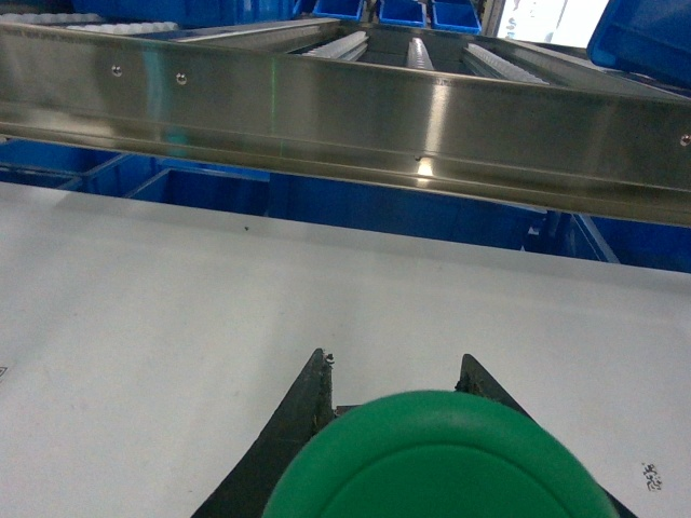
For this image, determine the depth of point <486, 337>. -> Approximately 37 cm
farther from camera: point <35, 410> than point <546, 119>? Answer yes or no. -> No
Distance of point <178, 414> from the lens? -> Approximately 29 cm
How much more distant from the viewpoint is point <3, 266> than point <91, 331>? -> Approximately 5 cm
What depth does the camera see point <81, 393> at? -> Approximately 30 cm
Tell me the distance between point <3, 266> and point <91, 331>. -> Approximately 13 cm
